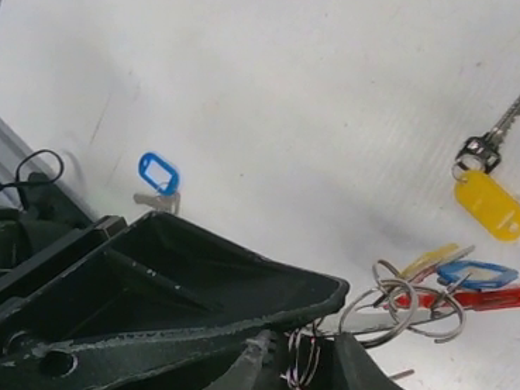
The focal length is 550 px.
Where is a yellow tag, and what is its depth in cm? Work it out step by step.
Pixel: (481, 196)
Edge pixels: (478, 219), (505, 190)
Span in pixels = √((505 - 478)² + (219 - 190)²) = 40 px
Physical span ≈ 2.1 cm
Depth = focal length · physical span / span in pixels = 550 · 2.1 / 40 = 28.9 cm
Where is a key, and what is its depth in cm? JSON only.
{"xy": [481, 148], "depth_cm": 31.1}
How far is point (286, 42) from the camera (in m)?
0.377
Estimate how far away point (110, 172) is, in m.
0.476
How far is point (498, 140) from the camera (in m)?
0.307
